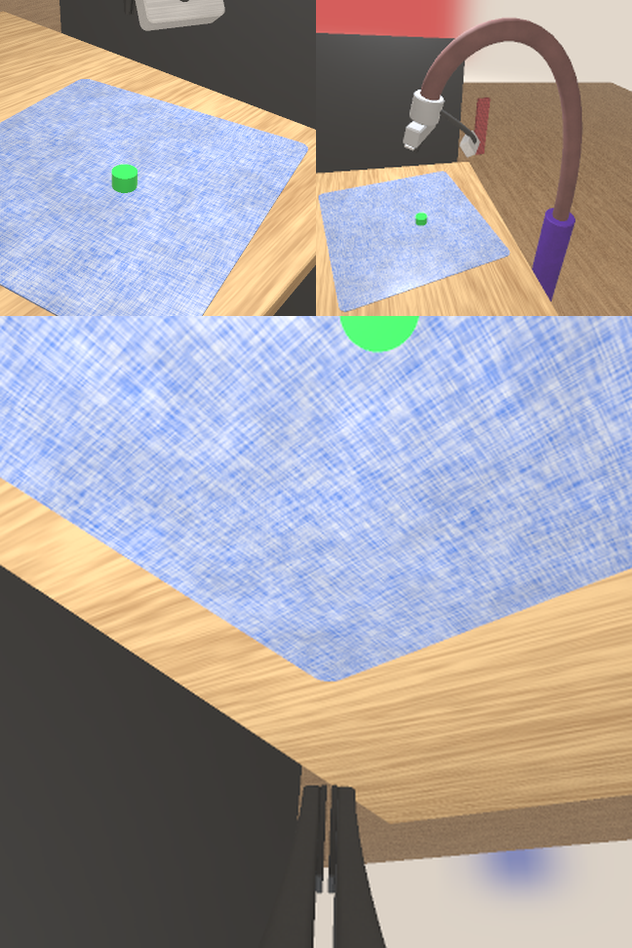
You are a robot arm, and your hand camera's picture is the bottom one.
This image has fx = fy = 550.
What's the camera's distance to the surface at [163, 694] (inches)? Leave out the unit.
30.7
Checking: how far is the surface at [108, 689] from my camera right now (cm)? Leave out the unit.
70.1
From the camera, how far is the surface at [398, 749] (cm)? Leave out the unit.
63.5
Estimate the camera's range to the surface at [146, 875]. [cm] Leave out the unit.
67.6
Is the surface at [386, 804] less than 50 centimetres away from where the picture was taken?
no
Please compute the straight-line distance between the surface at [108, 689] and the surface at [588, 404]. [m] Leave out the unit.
0.612
